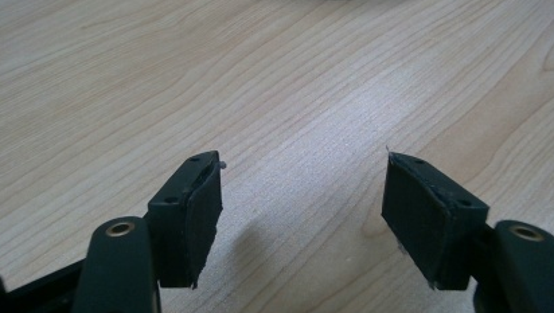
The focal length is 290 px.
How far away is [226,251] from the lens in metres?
0.116

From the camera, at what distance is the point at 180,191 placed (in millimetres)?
74

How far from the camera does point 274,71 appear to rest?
0.537 feet

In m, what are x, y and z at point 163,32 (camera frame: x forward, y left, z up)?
(0.192, 0.075, 0.082)

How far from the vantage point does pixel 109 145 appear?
0.484 ft

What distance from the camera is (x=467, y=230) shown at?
67 millimetres

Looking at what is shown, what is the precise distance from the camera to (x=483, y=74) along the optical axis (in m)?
0.149

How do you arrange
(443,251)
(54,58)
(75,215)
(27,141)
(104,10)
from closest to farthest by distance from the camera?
(443,251), (75,215), (27,141), (54,58), (104,10)

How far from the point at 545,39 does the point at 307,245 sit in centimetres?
17.0

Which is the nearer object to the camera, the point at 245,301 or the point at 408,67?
the point at 245,301

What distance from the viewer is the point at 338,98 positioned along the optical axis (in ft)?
0.491

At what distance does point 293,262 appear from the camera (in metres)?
0.111

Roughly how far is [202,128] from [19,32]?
0.573ft

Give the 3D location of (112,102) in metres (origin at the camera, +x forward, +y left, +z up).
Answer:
(0.163, 0.093, 0.030)

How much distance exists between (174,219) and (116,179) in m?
0.086

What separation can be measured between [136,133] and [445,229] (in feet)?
0.466

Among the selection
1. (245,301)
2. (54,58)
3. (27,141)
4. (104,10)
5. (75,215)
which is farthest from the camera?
(104,10)

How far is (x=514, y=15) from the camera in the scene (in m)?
0.168

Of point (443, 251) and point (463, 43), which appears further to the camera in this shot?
point (463, 43)

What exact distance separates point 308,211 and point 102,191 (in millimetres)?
95

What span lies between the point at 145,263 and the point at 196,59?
5.67 inches

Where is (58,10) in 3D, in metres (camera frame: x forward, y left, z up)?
(0.219, 0.166, 0.111)

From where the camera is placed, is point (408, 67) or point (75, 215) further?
point (408, 67)
